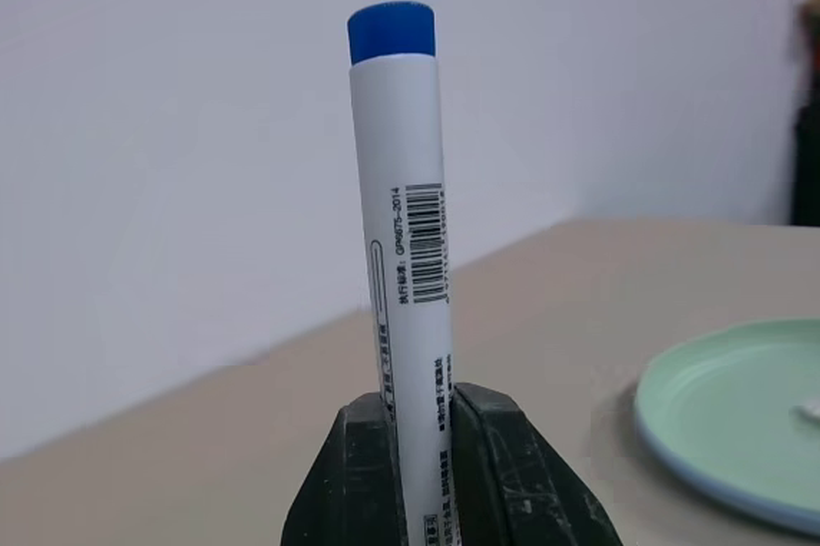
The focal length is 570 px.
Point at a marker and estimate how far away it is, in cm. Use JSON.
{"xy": [392, 35], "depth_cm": 7.8}
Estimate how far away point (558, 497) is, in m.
0.067
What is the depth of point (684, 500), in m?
0.303
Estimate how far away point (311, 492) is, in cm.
7.1
